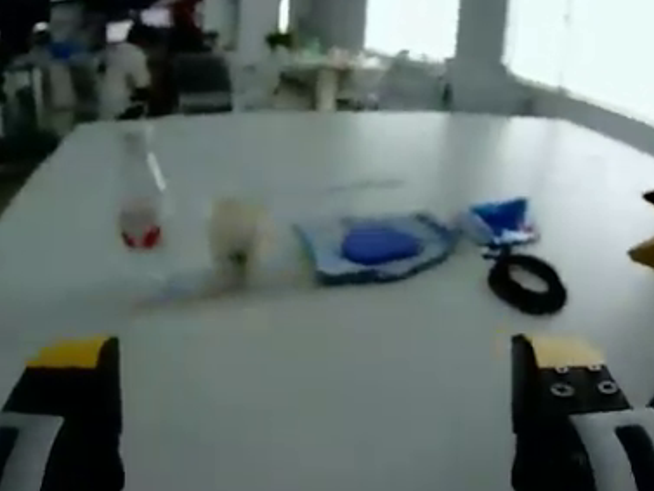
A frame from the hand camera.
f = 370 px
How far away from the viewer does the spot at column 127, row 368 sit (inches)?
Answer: 10.7 in
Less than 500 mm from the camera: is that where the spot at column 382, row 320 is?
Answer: yes
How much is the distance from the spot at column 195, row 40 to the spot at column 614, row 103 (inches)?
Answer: 112.3 in
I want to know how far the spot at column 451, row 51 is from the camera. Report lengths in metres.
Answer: 3.007 m
